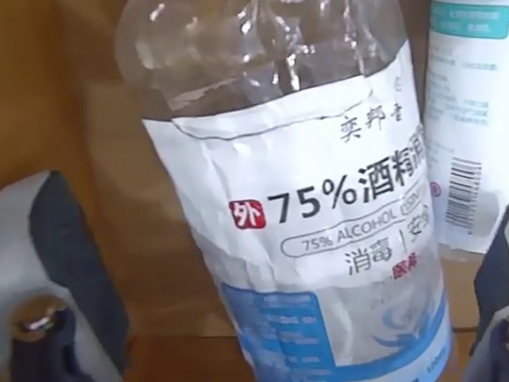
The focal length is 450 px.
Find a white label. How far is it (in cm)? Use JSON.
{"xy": [304, 194], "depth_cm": 9.5}
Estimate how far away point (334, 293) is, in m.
0.106
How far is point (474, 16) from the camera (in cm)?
10.8
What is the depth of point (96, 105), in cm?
14.7
